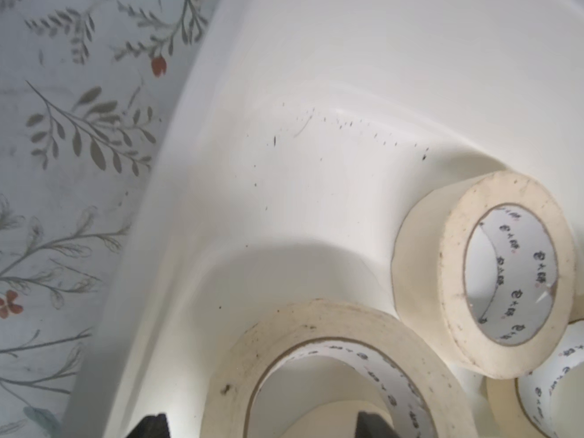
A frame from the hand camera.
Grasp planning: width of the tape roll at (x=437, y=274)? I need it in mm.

120

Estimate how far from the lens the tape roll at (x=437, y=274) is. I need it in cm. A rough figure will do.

17

